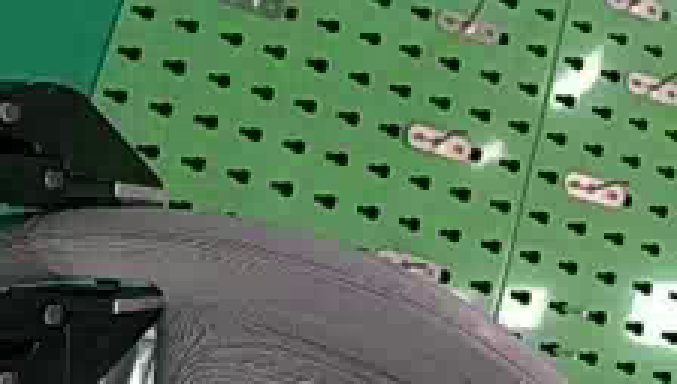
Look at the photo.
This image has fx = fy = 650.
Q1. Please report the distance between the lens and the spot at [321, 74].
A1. 76.2cm

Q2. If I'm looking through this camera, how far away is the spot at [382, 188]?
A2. 74.3cm

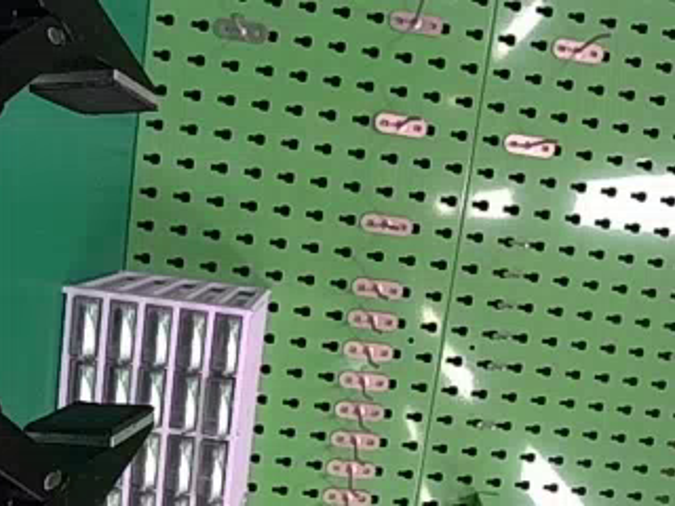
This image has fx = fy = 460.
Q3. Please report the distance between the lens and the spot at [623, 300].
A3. 68.9cm

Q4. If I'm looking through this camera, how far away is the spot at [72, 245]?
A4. 55.2cm

